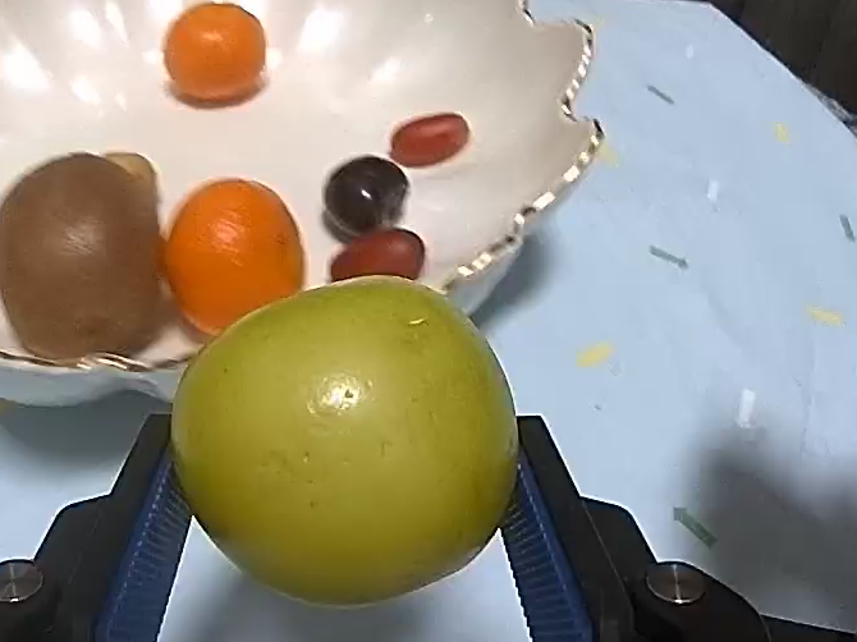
Would the green apple lead if the green apple and the kiwi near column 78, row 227 got reeled in toward the camera together?
=> Yes
If an ultrasonic sensor beside the lens pinged both, which echo would return last: the kiwi or the green apple?
=> The kiwi
To shift the view from the green apple toward the kiwi, should the camera pan left or right?
=> Left
Which direction, left or right as seen in the image, should the kiwi be nudged to get it farther from the green apple?
=> Left
Rotating the picture 90 degrees counterclockwise, which would sit farther right, the green apple or the kiwi?
=> The green apple
